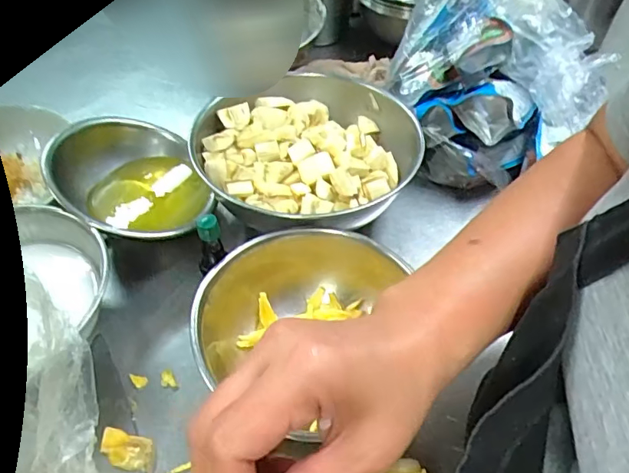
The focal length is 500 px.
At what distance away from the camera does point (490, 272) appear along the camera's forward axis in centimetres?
27.1

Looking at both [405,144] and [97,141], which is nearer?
[97,141]

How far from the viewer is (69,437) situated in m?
0.33

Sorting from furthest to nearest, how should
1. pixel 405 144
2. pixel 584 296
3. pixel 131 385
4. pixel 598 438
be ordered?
pixel 405 144 > pixel 131 385 > pixel 584 296 > pixel 598 438

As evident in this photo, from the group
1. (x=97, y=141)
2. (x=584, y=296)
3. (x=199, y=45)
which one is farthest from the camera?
(x=199, y=45)

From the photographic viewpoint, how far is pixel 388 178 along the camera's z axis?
0.49 meters

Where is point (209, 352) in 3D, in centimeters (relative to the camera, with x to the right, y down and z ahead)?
(-8.5, 9.4, 40.4)

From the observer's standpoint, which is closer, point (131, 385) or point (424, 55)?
point (131, 385)

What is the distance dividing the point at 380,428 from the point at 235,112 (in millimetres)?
383

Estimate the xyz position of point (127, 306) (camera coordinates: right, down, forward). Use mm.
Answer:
(-170, 64, 454)

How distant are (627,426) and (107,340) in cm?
38.2

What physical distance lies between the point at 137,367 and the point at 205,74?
28.45 inches

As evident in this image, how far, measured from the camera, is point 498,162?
1.730ft

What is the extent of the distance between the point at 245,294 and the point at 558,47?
1.373 ft

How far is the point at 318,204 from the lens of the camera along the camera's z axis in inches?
18.19

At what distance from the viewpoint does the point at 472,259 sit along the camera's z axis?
0.28 metres

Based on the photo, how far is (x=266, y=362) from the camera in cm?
19.9

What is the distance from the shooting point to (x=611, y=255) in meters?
0.20

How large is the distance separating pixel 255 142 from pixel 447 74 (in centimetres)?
21.0

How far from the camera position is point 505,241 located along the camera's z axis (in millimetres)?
280

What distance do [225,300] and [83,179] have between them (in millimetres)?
198

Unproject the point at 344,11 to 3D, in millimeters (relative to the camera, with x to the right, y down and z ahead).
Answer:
(48, -356, 792)

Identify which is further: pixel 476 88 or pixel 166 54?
pixel 166 54
